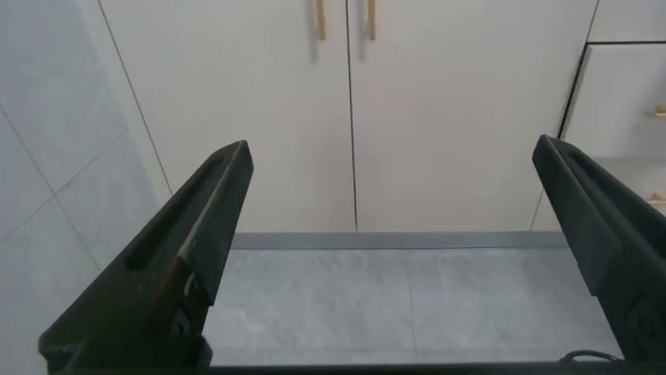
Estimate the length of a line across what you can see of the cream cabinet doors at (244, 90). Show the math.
Real size: about 38.4 cm
Endpoints: (136, 95), (349, 86)
Apparent size = sqrt((349 - 136)^2 + (95 - 86)^2) = 213 px
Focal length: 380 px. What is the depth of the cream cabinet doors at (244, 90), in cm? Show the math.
Depth = focal length * real size / apparent size = 380 * 38.4 / 213 = 68.5 cm
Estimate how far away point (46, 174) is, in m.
0.542
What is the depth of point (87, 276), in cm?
61.7
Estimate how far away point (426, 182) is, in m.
0.811
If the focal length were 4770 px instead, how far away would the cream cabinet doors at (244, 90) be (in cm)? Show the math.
Depth = focal length * real size / apparent size = 4770 * 38.4 / 213 = 859.9 cm
